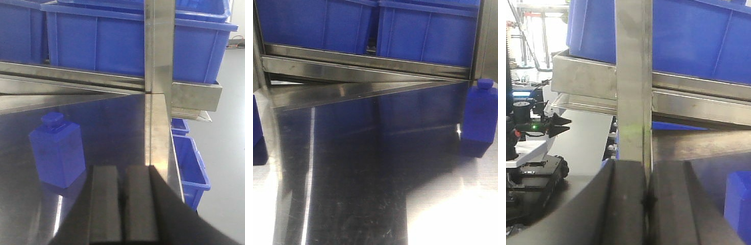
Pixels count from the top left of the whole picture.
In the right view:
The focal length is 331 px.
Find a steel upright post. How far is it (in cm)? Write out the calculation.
Pixel: (634, 60)
Edge pixels: (616, 72), (651, 72)
Span in pixels = 651 − 616 = 35 px
Physical span ≈ 6.1 cm
Distance from the camera = focal length × physical span ÷ span in pixels = 331 × 6.1 ÷ 35 = 57.7 cm
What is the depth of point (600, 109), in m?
0.65
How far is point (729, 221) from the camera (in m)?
0.32
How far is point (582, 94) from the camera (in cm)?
63.9
